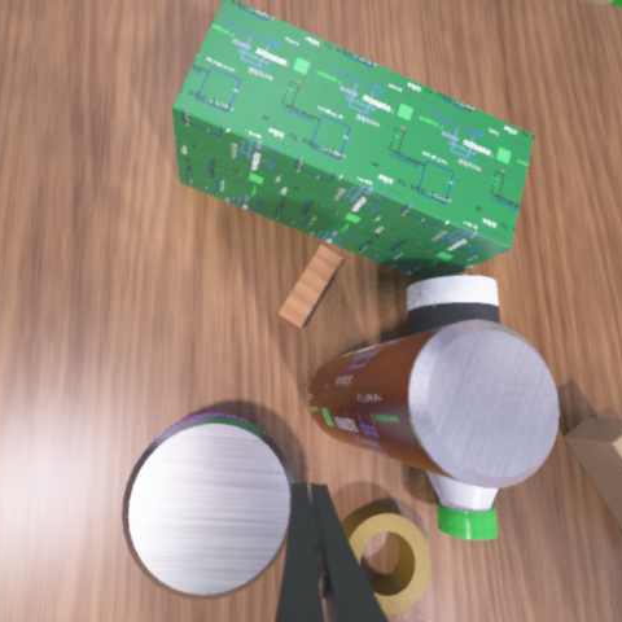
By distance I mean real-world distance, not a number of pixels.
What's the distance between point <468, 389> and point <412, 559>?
154 millimeters
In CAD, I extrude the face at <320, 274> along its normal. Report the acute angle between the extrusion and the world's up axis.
0°
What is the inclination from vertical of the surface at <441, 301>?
46°
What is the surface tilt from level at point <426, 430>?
45°
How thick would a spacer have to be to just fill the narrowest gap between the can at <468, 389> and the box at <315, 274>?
26 millimeters
